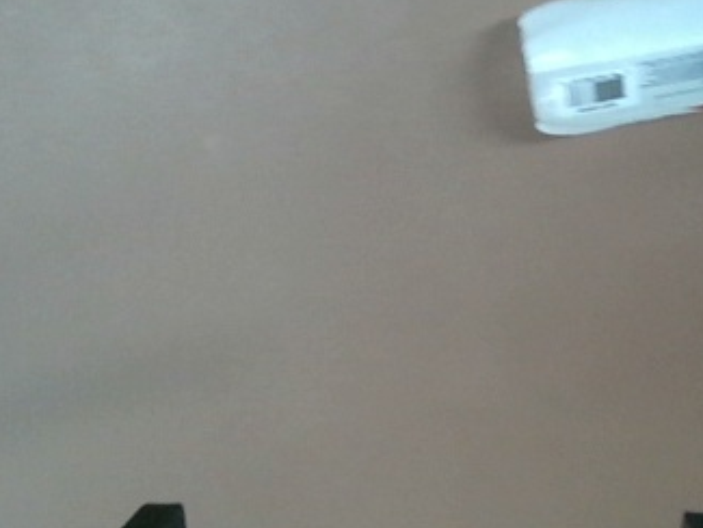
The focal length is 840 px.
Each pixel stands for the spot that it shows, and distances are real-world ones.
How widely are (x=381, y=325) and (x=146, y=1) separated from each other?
0.25 meters

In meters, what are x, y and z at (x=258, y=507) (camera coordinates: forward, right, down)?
(0.625, -0.065, 0.175)

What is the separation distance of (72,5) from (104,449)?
302 millimetres

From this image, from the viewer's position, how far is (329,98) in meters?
0.52

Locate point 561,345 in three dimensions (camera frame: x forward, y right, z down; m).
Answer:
(0.548, 0.140, 0.055)

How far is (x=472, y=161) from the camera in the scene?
1.700 feet

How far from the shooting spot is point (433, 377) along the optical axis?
57.0 centimetres

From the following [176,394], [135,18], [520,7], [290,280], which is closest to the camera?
[520,7]

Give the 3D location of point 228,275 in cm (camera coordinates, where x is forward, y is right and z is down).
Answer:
(57.0, -7.9, 0.8)

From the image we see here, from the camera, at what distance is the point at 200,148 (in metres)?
0.54

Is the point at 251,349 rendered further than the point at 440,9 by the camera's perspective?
Yes

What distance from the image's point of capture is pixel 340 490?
0.61 meters

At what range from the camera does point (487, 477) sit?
0.59 m

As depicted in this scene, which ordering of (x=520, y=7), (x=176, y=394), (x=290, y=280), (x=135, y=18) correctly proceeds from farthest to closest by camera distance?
1. (x=176, y=394)
2. (x=290, y=280)
3. (x=135, y=18)
4. (x=520, y=7)

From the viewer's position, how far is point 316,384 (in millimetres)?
586

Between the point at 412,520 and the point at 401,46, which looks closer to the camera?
the point at 401,46

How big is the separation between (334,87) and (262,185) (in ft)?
0.26

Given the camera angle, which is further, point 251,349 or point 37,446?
point 37,446

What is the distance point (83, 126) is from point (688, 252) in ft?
1.28

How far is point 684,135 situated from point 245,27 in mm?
275

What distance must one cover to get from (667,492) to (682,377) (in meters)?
0.09

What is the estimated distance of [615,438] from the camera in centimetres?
56.4

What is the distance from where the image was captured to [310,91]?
1.709ft
